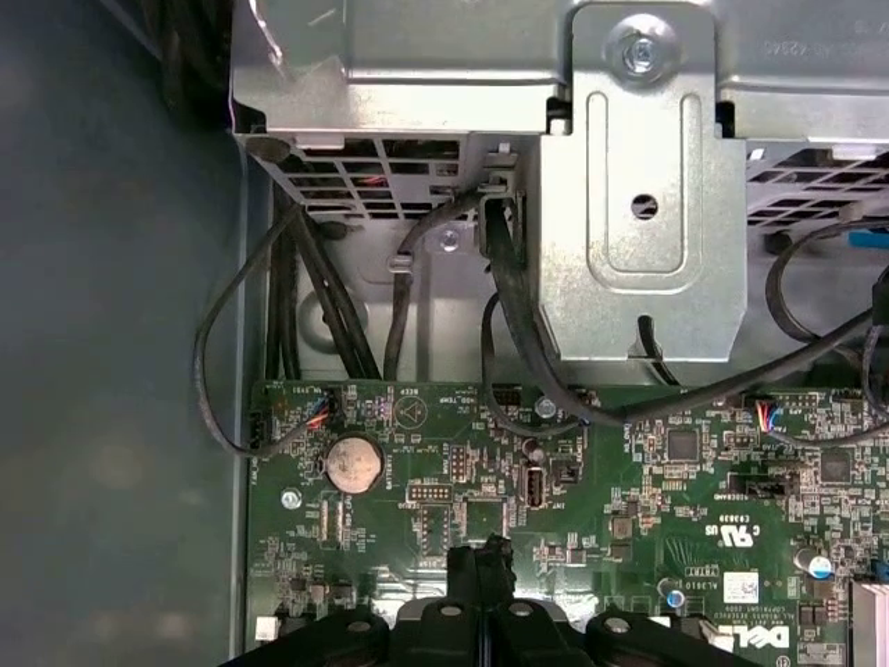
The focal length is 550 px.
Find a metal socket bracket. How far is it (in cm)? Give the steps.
Pixel: (641, 214)
Edge pixels: (541, 182), (743, 182)
Span in pixels = 743 - 541 = 202 px
True span ~ 4.8 cm
Depth = focal length * true span / span in pixels = 550 * 4.8 / 202 = 13.1 cm
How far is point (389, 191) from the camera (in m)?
0.180
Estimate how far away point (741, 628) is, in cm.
20.6
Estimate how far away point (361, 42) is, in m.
0.129
